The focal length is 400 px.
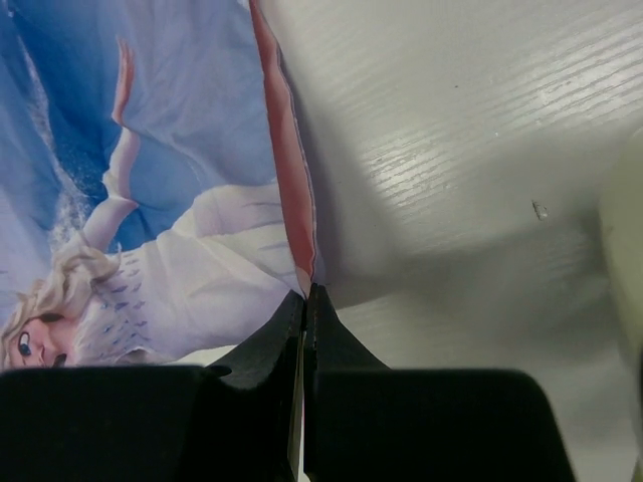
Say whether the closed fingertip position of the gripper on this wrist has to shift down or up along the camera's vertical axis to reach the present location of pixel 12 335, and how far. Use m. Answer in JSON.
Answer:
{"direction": "down", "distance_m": 0.059}

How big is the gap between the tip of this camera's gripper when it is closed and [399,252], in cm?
3.9

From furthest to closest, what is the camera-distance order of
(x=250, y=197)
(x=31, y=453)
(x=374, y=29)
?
(x=250, y=197) → (x=374, y=29) → (x=31, y=453)

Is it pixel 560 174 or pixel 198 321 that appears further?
pixel 198 321

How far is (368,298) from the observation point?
16.6cm

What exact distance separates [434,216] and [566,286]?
0.05m

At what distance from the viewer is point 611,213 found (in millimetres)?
121

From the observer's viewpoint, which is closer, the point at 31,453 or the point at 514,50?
the point at 31,453

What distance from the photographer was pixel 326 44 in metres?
0.15

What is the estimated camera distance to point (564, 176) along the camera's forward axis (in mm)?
125

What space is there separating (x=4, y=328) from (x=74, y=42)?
26.0 cm

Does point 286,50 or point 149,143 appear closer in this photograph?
point 286,50

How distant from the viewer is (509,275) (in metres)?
0.14

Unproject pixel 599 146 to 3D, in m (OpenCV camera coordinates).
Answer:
(0.083, -0.030, 0.119)

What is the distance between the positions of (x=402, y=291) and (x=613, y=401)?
0.257 feet

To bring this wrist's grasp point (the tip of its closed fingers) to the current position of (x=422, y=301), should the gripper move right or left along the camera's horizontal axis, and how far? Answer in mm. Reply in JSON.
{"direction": "right", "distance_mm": 44}

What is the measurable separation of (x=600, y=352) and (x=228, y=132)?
0.17 metres

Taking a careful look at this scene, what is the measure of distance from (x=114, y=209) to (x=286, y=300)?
16.0cm

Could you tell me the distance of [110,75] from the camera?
20.6 centimetres

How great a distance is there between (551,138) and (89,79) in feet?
0.74

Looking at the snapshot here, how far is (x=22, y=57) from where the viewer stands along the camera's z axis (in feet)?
0.75

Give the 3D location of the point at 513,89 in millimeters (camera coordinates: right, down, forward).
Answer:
(61, -49, 126)

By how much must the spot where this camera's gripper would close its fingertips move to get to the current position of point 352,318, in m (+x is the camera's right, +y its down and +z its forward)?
(0.018, 0.013, 0.023)

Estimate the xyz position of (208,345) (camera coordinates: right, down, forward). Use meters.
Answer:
(-0.063, 0.056, 0.216)

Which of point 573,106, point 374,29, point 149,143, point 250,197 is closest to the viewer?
point 573,106

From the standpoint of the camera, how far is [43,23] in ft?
0.70

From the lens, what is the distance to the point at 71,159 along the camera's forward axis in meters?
0.24
